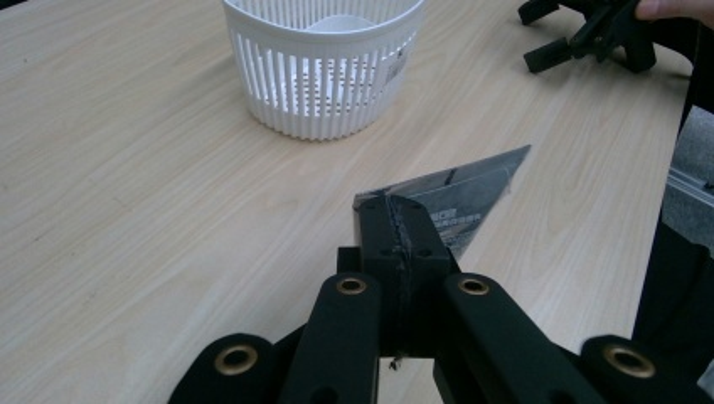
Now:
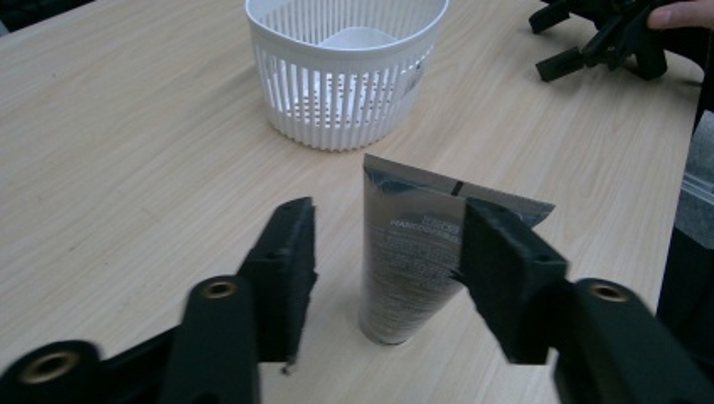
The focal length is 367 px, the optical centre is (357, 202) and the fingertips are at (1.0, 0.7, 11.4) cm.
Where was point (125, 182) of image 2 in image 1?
[97, 170]
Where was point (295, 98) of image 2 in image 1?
[273, 86]
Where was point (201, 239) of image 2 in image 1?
[174, 229]
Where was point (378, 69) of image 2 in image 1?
[356, 55]
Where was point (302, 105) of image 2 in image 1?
[280, 93]
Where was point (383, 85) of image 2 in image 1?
[362, 71]
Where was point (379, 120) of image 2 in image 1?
[361, 109]
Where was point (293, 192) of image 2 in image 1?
[271, 182]
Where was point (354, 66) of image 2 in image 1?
[331, 51]
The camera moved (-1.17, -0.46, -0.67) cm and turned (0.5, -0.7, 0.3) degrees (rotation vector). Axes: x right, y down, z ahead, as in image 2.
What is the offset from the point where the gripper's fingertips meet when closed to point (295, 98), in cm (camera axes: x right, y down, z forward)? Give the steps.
Match in image 1: (273, 86)
Lens distortion: small
Corrected for the turn = (273, 86) rotated by (-0.5, 0.7, -0.3) degrees = (277, 90)
Parallax in x = 277 − 295 = -18 px
Pixels from centre = 277 − 357 = -80 px
Depth = (focal length × move right − pixels from centre × move ahead) / parallax = (367 × (-1.17) − (-80) × (-0.67)) / (-18) = (-429.39 − 53.6) / (-18) = -482.99 / (-18) = 26.8 cm
Right of the camera = (x − centre x) × depth / focal length = (295 − 357) × 26.8 / 367 = -4.5 cm
Down from the camera = (y − centre y) × depth / focal length = (98 − 202) × 26.8 / 367 = -7.6 cm
From the fingertips = (right, down, depth) − fingertips = (-4.5, -7.6, 26.8) − (1.0, 0.7, 11.4) = (-5.5, -8.3, 15.4) cm
Is that point where the fingertips would close? no
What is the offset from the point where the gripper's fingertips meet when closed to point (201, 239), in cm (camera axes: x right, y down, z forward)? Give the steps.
Match in image 1: (174, 229)
Lens distortion: small
Corrected for the turn = (174, 229) rotated by (-0.5, 0.7, -0.3) degrees = (180, 233)
Parallax in x = 180 − 201 = -21 px
Pixels from centre = 180 − 357 = -177 px
Depth = (focal length × move right − pixels from centre × move ahead) / parallax = (367 × (-1.17) − (-177) × (-0.67)) / (-21) = (-429.39 − 118.59) / (-21) = -547.98 / (-21) = 26.1 cm
Right of the camera = (x − centre x) × depth / focal length = (201 − 357) × 26.1 / 367 = -11.1 cm
Down from the camera = (y − centre y) × depth / focal length = (239 − 202) × 26.1 / 367 = 2.6 cm
From the fingertips = (right, down, depth) − fingertips = (-11.1, 2.6, 26.1) − (1.0, 0.7, 11.4) = (-12.1, 1.9, 14.7) cm
Is that point where the fingertips would close? no
